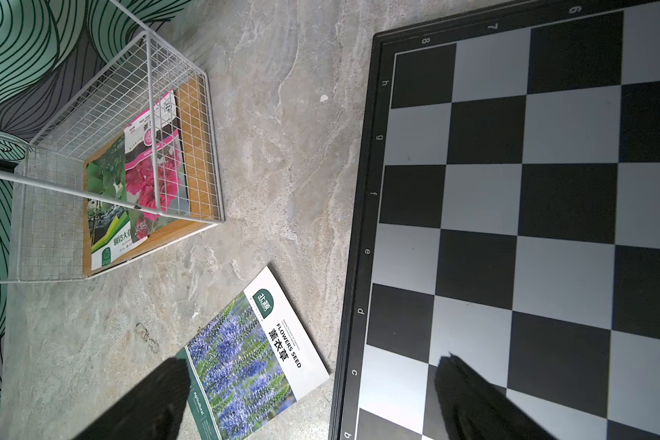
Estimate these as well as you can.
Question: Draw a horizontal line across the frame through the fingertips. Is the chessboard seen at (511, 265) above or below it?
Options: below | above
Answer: above

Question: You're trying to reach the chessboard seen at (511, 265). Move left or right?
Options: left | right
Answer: right

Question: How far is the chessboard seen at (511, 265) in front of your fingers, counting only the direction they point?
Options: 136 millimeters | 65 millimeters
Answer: 65 millimeters

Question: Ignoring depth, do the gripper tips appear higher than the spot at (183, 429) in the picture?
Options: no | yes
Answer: yes

